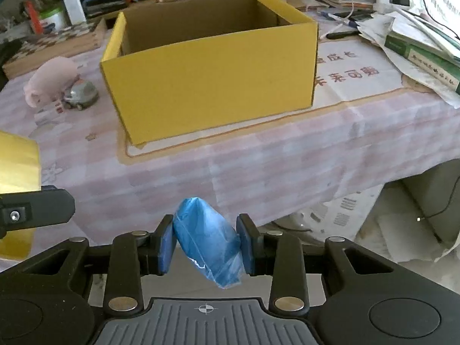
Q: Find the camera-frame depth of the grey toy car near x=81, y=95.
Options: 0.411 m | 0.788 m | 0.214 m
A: 0.411 m
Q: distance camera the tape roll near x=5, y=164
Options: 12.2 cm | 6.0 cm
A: 12.2 cm
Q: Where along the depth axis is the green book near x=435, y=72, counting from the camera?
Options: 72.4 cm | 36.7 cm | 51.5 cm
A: 36.7 cm
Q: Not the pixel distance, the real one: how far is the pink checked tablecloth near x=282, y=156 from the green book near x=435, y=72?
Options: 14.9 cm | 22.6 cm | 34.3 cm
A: 34.3 cm
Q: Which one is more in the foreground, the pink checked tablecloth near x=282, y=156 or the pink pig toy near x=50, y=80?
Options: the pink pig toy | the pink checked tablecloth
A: the pink checked tablecloth
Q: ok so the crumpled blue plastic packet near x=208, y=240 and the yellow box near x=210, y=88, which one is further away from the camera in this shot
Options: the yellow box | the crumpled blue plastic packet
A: the yellow box
